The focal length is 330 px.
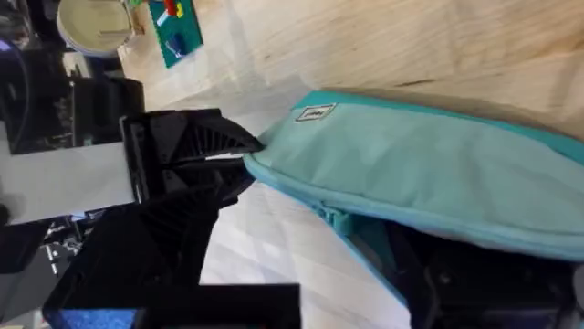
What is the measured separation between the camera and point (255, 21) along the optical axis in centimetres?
35.3

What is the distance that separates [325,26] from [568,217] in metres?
0.220

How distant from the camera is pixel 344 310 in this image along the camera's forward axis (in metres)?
0.371

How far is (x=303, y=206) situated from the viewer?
1.240 feet

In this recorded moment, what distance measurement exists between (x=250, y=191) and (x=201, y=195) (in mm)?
309

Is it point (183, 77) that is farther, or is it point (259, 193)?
point (183, 77)

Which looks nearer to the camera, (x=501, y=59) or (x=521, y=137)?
(x=521, y=137)

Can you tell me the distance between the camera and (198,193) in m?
0.167

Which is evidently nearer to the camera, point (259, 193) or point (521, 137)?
point (521, 137)

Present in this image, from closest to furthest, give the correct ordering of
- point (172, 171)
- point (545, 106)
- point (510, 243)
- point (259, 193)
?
point (510, 243)
point (545, 106)
point (172, 171)
point (259, 193)

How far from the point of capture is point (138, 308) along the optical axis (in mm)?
95

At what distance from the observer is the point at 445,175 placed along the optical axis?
0.145 meters

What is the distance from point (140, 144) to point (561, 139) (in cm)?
29.0

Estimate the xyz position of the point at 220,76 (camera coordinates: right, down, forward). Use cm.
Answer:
(-10.2, -11.2, 44.9)

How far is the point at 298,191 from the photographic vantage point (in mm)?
203

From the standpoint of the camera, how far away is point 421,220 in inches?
6.22

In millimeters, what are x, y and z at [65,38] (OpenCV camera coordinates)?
(-428, -223, 618)

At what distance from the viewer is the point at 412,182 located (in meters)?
0.153

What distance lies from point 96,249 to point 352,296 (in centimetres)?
28.7

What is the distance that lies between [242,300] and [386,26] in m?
0.207

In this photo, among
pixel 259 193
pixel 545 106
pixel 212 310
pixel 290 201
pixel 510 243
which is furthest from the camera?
pixel 259 193

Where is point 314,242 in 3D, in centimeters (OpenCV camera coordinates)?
(2.1, 9.5, 38.0)

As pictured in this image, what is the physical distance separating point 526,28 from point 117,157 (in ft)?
1.015
